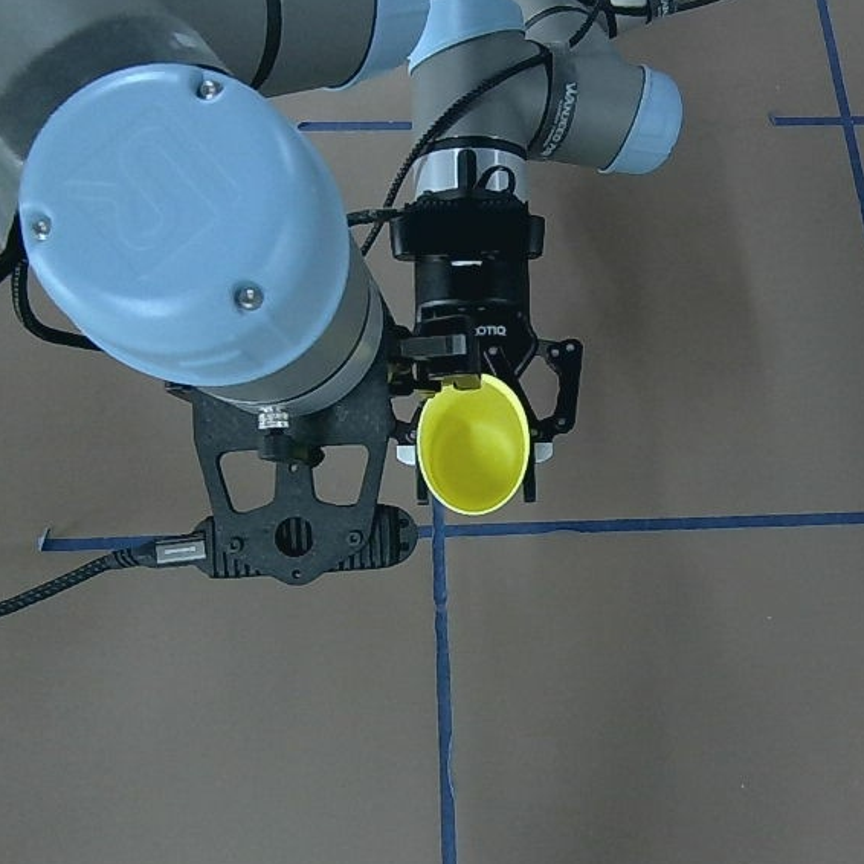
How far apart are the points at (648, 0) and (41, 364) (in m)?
0.57
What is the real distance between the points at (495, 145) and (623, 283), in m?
0.30
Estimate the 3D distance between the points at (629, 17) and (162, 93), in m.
0.62
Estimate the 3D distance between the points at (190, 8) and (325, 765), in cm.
57.5
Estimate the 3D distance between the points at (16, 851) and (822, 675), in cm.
59.3
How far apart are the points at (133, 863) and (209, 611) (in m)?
0.18
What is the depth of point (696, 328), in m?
0.92
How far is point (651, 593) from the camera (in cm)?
82.0
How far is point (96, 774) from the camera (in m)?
0.75
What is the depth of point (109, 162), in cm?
25.5
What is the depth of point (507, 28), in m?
0.68
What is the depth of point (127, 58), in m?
0.28
